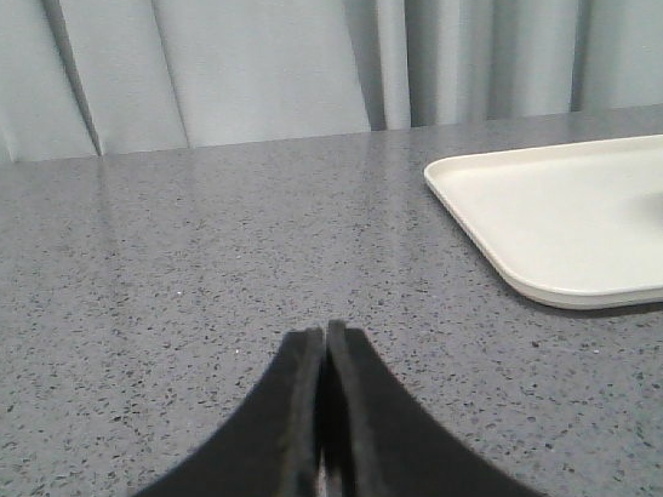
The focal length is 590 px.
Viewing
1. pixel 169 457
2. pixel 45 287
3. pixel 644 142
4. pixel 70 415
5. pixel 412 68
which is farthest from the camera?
pixel 412 68

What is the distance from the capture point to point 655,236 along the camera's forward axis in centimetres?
34.3

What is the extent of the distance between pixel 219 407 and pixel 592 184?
31.4 centimetres

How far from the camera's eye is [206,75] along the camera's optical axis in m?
0.572

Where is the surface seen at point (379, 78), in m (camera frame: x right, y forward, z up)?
(0.050, 0.606, 0.175)

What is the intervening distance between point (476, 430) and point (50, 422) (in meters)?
0.164

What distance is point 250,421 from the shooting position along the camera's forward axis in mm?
82

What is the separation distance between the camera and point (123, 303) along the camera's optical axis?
31.8 cm

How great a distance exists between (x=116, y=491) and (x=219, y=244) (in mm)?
197

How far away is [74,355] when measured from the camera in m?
0.277

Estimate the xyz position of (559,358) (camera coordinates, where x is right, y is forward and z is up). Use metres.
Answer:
(0.094, 0.251, -0.045)

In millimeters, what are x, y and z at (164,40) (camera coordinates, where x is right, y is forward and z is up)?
(-157, 554, 195)

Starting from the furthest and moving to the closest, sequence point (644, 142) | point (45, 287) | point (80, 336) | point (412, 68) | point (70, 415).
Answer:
1. point (412, 68)
2. point (644, 142)
3. point (45, 287)
4. point (80, 336)
5. point (70, 415)

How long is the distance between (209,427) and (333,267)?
0.441ft

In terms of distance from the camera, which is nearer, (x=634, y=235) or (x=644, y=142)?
(x=634, y=235)

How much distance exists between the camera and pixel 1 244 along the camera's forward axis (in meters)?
0.405

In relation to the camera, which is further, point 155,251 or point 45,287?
point 155,251

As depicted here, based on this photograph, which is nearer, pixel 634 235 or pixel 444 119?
pixel 634 235

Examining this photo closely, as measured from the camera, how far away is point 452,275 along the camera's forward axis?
32.0 cm

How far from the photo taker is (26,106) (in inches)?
22.13

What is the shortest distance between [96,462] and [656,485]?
0.187m

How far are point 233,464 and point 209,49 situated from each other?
54.6cm

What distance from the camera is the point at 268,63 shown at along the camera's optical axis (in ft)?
1.880
